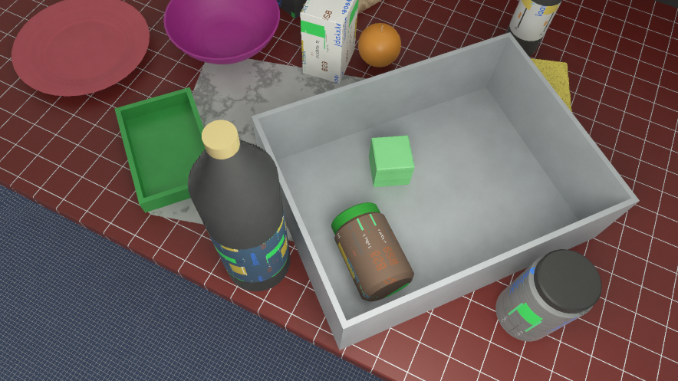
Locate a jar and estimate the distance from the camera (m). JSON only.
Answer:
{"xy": [371, 251], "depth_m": 0.646}

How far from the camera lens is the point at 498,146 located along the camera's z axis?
811 millimetres

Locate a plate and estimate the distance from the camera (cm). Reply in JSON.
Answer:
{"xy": [80, 46], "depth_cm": 87.8}

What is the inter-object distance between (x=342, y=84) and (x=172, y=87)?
0.912ft

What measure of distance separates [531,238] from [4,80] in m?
0.860

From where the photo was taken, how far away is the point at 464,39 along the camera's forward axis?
0.918 meters

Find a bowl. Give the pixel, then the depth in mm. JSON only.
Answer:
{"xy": [222, 26], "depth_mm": 907}

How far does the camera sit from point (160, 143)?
2.606 feet

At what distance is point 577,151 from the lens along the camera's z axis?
70.8cm

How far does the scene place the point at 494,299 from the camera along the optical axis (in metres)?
0.703

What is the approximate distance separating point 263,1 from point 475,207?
0.498 meters

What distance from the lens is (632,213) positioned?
769 mm

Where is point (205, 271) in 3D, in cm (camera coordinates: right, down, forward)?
(-18.2, 11.0, 70.8)

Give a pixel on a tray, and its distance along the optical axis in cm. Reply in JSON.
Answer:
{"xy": [161, 146], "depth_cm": 79.3}

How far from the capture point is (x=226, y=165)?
456 millimetres

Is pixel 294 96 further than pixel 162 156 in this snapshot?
Yes

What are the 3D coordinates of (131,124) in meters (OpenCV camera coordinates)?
(-0.322, -0.102, 0.809)

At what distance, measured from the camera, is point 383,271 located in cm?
63.4

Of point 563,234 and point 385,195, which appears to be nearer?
point 563,234

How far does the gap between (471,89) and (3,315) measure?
54.29 inches
